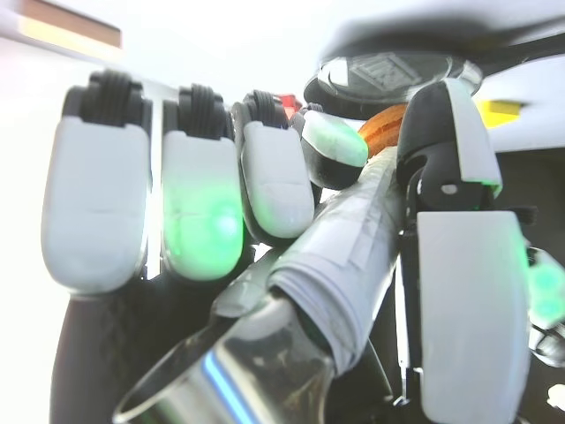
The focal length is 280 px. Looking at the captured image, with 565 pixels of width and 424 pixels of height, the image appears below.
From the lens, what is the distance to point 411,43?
7.93 inches

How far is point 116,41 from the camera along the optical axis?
209 mm

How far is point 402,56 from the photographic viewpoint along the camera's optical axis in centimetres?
20.1

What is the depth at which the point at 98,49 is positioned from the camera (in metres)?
0.207

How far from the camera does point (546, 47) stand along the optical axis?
0.539 feet

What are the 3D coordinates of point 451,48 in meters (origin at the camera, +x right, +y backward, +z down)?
(0.126, -0.203, -0.135)

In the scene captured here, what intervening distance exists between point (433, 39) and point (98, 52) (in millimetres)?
254

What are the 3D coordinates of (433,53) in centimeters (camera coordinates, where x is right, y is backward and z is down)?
(10.8, -19.6, -12.6)

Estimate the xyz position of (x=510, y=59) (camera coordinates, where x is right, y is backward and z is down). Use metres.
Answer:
(0.154, -0.180, -0.114)

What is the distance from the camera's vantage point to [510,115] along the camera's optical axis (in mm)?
294

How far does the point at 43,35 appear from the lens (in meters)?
0.183

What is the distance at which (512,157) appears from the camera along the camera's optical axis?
0.533 m

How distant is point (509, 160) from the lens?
21.08 inches
